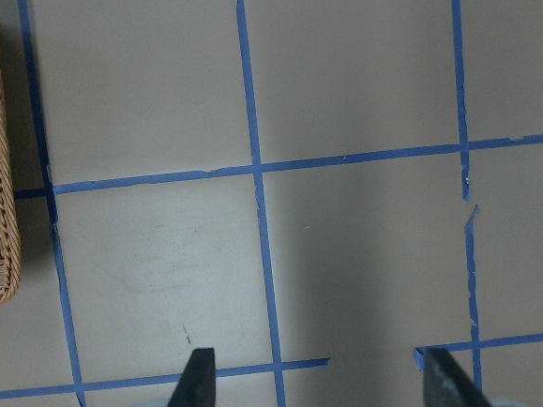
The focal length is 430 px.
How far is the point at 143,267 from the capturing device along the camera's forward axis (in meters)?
0.514

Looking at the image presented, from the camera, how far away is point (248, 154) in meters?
0.502

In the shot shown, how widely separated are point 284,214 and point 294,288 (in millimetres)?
89

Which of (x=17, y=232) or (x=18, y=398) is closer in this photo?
(x=17, y=232)

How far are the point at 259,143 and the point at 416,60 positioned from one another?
0.202 metres

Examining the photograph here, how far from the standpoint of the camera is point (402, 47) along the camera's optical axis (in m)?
0.491

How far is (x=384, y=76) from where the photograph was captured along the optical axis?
1.620 ft

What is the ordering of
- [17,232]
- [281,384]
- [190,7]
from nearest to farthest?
1. [17,232]
2. [190,7]
3. [281,384]

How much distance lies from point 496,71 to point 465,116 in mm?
61

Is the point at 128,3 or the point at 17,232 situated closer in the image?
the point at 17,232

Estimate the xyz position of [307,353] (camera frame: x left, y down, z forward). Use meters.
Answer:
(-0.043, 0.180, 0.520)

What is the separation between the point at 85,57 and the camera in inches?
19.51

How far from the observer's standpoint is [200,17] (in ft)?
1.610

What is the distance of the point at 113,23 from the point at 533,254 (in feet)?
1.815

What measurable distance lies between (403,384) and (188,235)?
12.43 inches

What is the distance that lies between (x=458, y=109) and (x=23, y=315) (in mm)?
562

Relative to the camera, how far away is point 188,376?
0.129 m

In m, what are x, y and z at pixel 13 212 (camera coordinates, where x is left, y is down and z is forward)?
(0.261, 0.009, 0.447)

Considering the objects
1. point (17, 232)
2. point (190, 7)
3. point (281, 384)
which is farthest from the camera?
point (281, 384)

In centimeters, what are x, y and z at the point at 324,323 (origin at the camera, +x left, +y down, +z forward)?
(-6.4, 14.3, 51.7)

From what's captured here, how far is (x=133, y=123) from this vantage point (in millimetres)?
501

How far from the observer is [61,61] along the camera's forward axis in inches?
19.53

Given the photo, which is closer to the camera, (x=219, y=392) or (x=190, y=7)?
(x=190, y=7)
